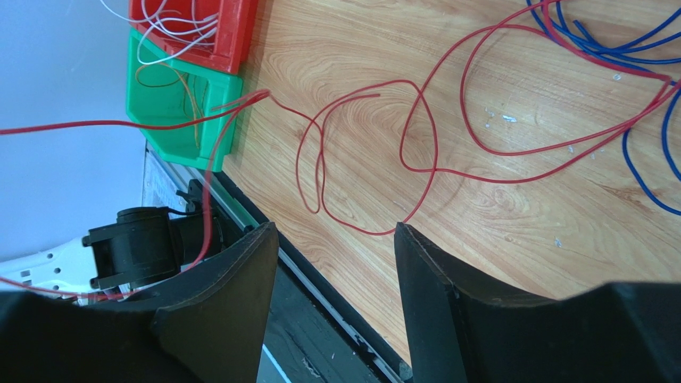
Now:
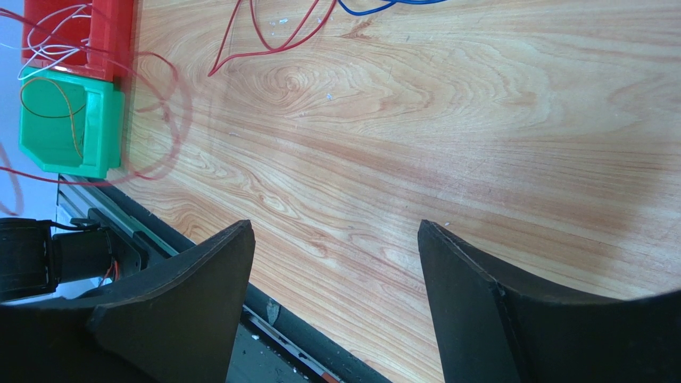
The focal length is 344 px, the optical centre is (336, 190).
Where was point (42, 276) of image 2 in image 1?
[169, 262]
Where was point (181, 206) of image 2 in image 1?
[312, 237]
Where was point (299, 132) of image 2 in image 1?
[499, 254]
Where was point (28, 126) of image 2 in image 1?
[135, 91]
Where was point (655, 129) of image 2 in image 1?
out of view
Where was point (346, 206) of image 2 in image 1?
hidden
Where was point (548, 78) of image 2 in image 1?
out of view
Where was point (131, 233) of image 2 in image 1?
[242, 227]
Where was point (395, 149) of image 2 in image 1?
hidden
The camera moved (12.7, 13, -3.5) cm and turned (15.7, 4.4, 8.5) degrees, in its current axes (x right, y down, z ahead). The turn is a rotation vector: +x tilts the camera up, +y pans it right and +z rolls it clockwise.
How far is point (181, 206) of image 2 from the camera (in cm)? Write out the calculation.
In image 1: (312, 237)
Lens distortion: small
Corrected for the turn = (312, 237) rotated by (-15.7, -4.4, -8.5) degrees = (297, 345)
Disparity in y = 345 - 206 = 139 px
Pixels from centre = 345 - 190 = 155 px
Depth = (focal length * move down - pixels from centre * move ahead) / disparity = (344 * 13 - 155 * (-3.5)) / 139 = (4472 - (-542.5)) / 139 = 5014.5 / 139 = 36.1 cm
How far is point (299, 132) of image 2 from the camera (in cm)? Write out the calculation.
In image 1: (499, 254)
Lens distortion: small
Corrected for the turn = (499, 254) rotated by (-15.7, -4.4, -8.5) degrees = (495, 330)
Disparity in y = 330 - 132 = 198 px
Pixels from centre = 330 - 190 = 140 px
Depth = (focal length * move down - pixels from centre * move ahead) / disparity = (344 * 13 - 140 * (-3.5)) / 198 = (4472 - (-490)) / 198 = 4962 / 198 = 25.1 cm
